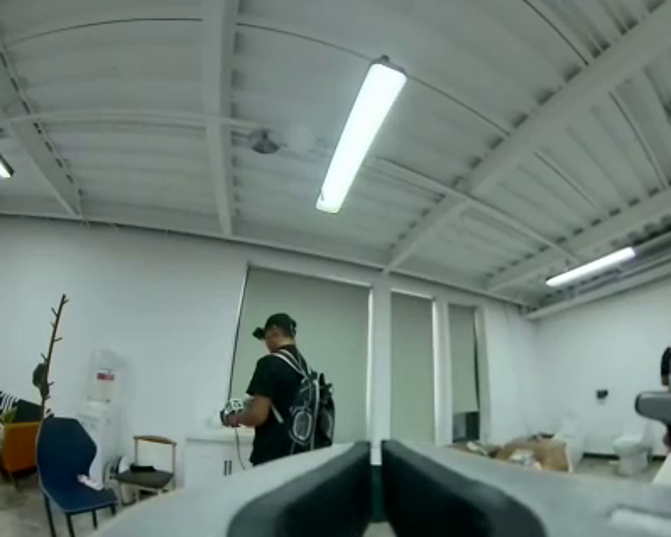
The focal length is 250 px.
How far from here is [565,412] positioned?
9.038 ft

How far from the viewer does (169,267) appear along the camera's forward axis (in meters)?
2.60

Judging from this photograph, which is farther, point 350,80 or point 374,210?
point 374,210

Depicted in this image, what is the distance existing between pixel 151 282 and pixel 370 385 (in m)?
2.67

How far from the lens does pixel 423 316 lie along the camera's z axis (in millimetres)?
3358

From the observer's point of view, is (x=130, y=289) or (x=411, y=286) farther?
(x=411, y=286)

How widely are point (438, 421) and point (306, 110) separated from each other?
11.373 ft

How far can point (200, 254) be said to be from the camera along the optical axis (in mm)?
2769

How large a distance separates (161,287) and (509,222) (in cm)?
348.1

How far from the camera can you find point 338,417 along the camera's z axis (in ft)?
8.15

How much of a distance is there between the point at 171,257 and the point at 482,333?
13.993 ft

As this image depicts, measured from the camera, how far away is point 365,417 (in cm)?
256.0

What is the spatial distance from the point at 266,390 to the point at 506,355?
3.78 metres

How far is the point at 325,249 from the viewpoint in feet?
9.64

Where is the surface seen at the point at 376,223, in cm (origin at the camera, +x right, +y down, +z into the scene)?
(42.2, -47.9, 270.1)

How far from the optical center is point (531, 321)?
386.3 cm

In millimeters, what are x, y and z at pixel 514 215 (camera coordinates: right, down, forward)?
(1789, -606, 2259)

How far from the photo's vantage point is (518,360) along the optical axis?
336.3cm

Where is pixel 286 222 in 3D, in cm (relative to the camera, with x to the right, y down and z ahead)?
(-52.3, -50.1, 276.6)

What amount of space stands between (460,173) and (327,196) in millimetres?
1110

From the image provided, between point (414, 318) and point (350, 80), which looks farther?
point (414, 318)

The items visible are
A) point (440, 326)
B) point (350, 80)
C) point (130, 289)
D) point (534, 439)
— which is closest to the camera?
point (350, 80)

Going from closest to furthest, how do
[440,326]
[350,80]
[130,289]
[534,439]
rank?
[350,80], [534,439], [130,289], [440,326]
